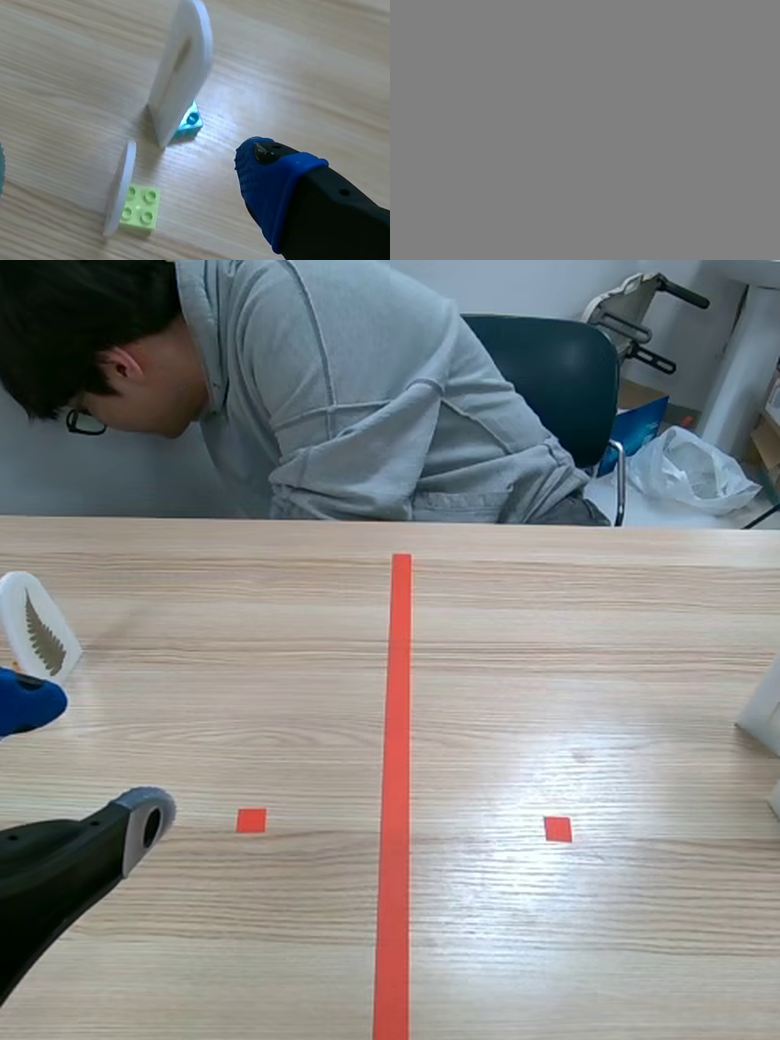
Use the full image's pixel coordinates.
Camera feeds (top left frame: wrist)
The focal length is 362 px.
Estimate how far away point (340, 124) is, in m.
0.36
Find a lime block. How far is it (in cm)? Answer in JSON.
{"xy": [141, 206], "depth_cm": 29.6}
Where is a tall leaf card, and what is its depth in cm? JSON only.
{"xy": [180, 74], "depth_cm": 25.2}
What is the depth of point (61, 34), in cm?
35.5
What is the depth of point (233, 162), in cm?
33.3
